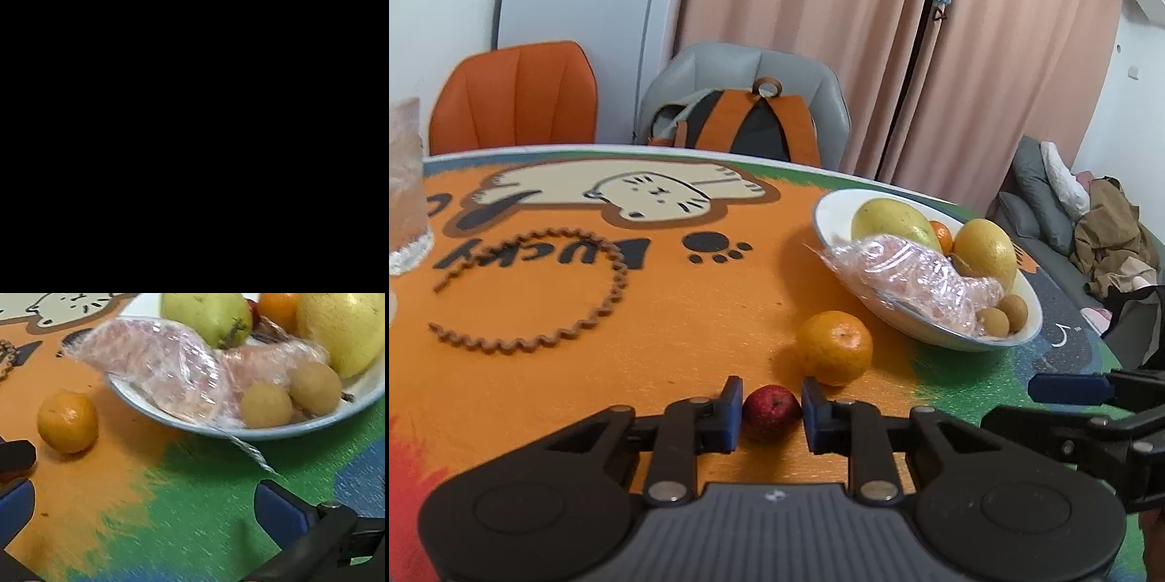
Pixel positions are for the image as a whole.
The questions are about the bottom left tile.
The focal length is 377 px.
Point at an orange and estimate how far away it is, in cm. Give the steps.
Location: (67, 421)
Opposite edges: (67, 390), (67, 457)
Span in pixels = 457 - 390 = 67 px
Real span ≈ 4.2 cm
Depth = focal length × real span / span in pixels = 377 × 4.2 / 67 = 23.6 cm
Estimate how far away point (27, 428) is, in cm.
27.5
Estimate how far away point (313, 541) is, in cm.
7.2
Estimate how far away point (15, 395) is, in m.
0.313
